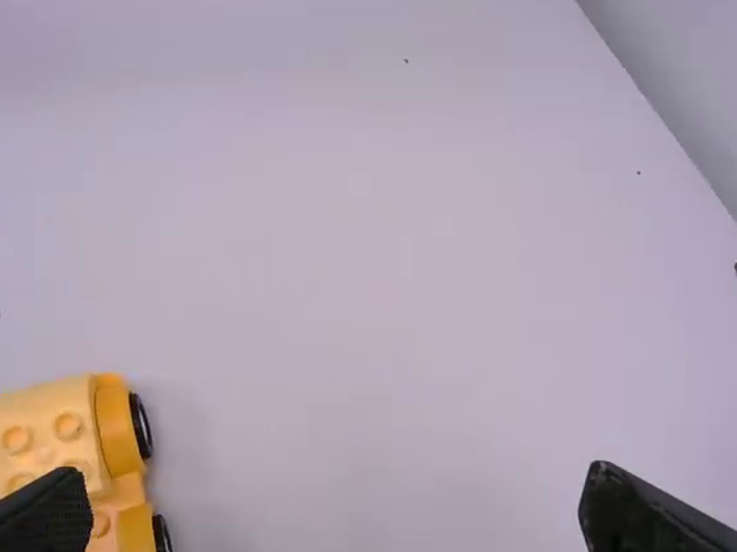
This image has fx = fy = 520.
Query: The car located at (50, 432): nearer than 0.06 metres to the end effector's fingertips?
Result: Nope
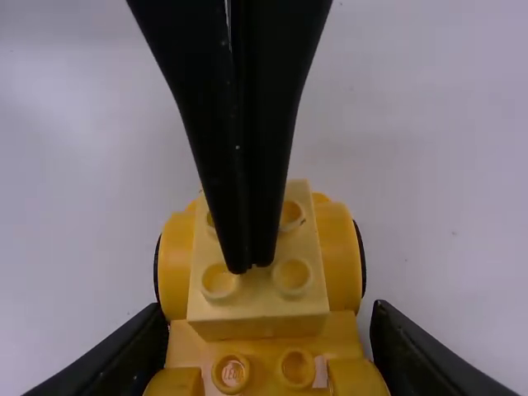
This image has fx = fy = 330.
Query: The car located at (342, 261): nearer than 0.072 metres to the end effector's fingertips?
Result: Yep
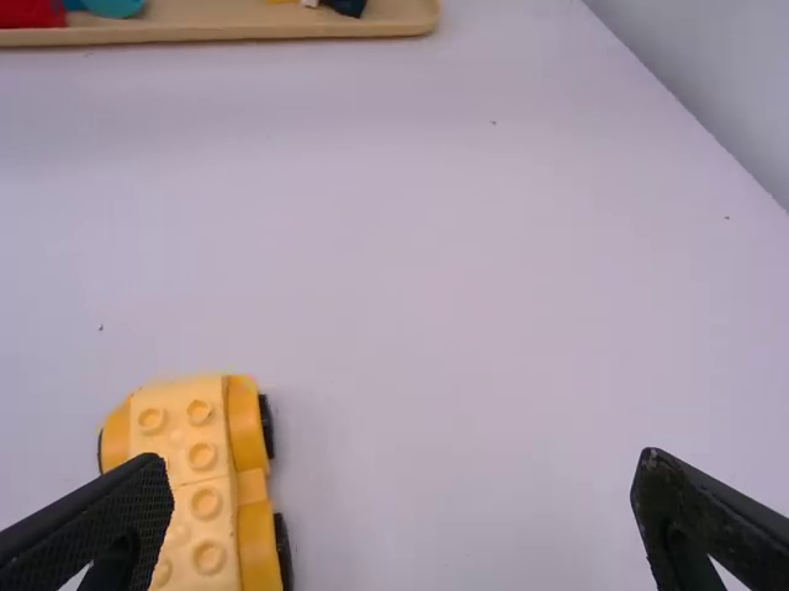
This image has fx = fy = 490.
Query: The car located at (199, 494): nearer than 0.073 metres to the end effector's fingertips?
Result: Nope
